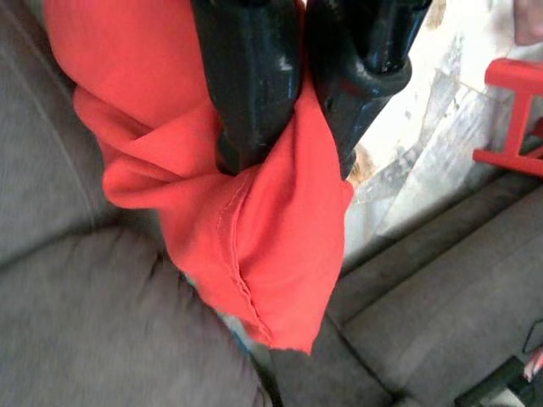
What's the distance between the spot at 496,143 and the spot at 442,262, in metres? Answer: It comes to 0.578 m.
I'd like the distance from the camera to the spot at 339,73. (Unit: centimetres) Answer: It's 5.7 cm away.
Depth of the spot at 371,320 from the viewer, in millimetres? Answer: I'd estimate 868 mm.
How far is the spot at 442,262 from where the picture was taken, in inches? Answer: Maybe 36.6 in.
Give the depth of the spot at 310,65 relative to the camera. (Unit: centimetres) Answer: Its depth is about 6.1 cm.
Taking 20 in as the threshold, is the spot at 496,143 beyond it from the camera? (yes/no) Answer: Yes.
